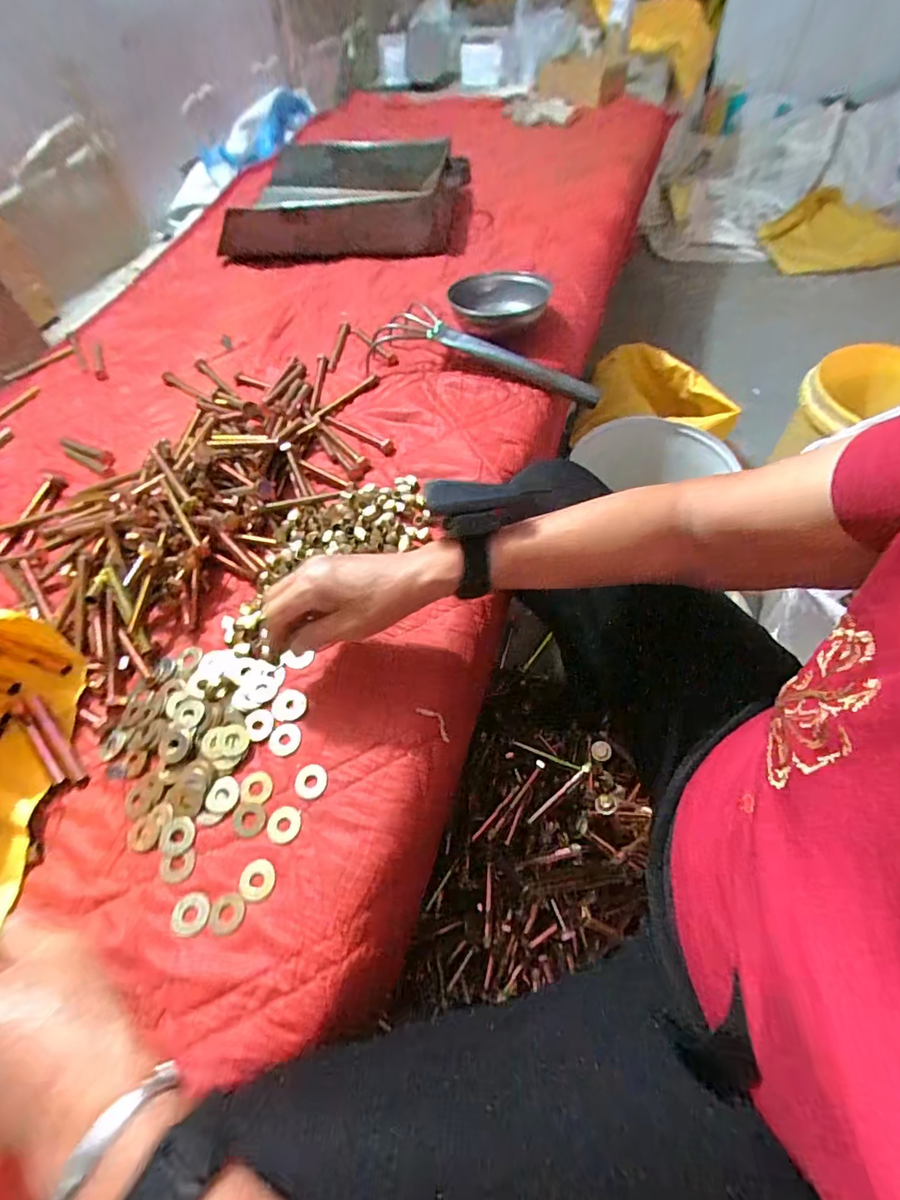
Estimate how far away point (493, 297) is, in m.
0.661
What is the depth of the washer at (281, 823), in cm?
37.3
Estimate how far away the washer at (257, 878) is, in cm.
35.9
